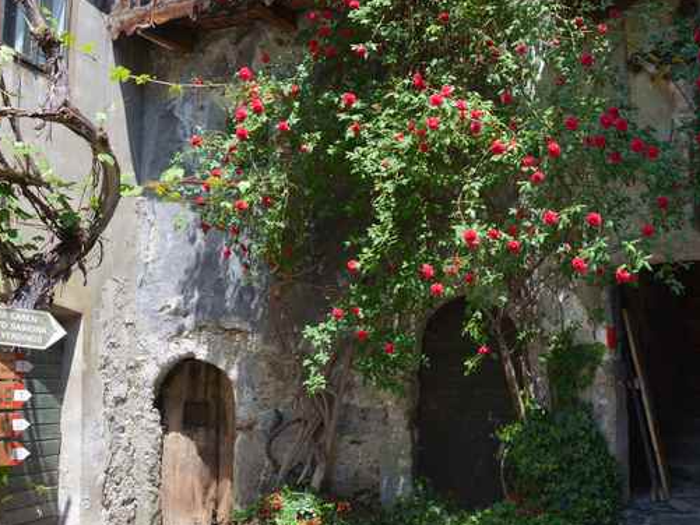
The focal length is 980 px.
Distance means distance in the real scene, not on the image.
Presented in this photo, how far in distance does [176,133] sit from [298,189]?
7.21ft

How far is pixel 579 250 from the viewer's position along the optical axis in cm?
698

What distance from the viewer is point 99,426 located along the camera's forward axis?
31.4 feet

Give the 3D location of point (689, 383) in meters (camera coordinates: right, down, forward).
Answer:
(3.42, 1.22, 10.12)

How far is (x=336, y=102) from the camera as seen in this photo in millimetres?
8206

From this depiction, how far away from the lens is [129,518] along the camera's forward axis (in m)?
9.56

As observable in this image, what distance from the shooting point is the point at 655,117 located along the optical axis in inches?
309

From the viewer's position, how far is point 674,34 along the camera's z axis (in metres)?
7.74

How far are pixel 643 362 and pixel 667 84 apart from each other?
2284mm

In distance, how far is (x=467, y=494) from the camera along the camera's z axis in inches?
356

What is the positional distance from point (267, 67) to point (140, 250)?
245 cm

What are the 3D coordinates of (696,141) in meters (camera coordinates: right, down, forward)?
(2.55, -0.90, 7.35)

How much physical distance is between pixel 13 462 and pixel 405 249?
340 centimetres

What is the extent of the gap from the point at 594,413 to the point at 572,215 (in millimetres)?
1869

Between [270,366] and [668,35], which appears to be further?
[270,366]

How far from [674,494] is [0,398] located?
554 centimetres

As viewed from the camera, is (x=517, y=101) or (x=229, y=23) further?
(x=229, y=23)

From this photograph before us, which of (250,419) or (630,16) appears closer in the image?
(630,16)

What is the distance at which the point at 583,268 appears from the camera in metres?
6.49

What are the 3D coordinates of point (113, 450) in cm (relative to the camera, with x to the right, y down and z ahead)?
(-234, 187, 962)

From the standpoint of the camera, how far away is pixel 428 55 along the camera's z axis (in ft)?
26.0
